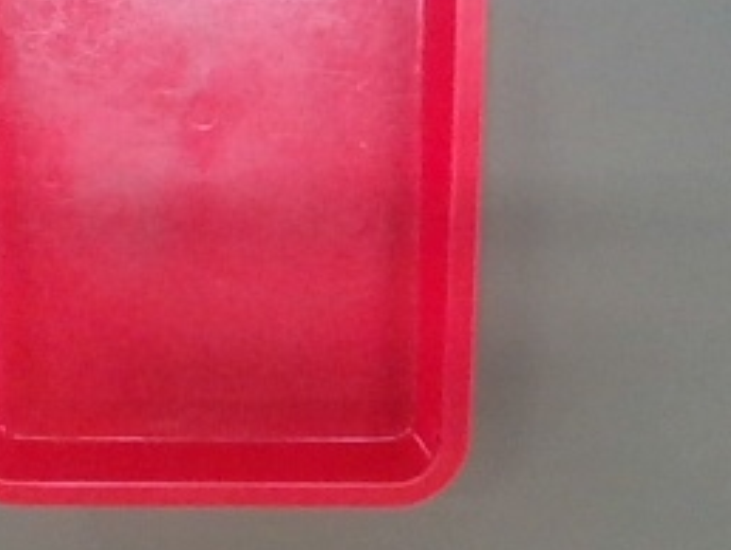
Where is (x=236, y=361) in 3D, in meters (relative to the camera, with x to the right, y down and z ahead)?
(-0.067, 0.044, 0.568)

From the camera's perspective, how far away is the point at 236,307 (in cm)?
56.1

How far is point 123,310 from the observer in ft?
1.822

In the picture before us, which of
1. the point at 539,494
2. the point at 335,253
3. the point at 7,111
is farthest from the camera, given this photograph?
the point at 539,494

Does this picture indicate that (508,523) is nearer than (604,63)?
No

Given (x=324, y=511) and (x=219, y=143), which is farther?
(x=324, y=511)

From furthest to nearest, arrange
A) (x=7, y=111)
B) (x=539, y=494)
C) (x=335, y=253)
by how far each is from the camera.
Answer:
1. (x=539, y=494)
2. (x=335, y=253)
3. (x=7, y=111)

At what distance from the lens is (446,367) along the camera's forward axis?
1.827 ft

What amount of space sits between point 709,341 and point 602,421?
68mm

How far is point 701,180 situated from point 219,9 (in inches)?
10.04

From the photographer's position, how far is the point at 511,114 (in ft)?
1.819

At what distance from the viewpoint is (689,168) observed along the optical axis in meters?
0.571

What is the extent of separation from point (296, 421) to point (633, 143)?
22.1cm

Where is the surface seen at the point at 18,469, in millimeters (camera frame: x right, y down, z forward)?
(-176, 99, 546)

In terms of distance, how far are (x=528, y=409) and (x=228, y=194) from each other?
19.3 centimetres

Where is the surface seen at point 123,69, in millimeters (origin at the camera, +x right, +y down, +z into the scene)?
(-119, -101, 526)

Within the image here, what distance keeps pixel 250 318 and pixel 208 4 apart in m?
0.160

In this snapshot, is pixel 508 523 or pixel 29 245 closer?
pixel 29 245

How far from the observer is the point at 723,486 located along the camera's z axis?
2.013ft

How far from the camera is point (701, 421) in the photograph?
1.980 ft

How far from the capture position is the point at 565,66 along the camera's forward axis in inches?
21.71

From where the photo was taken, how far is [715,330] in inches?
23.33

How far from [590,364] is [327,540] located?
167 millimetres
